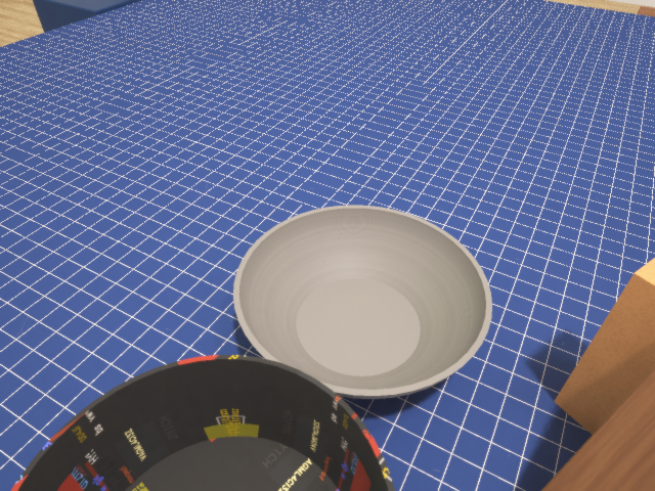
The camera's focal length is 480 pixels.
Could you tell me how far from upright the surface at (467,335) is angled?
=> approximately 35°
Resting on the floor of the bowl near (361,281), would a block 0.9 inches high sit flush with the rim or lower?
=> yes
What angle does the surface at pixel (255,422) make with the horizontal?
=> approximately 81°
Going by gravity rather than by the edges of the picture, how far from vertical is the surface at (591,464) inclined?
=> approximately 41°
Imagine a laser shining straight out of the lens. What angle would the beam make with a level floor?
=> approximately 42°
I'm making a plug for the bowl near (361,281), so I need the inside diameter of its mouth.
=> approximately 4.7 inches
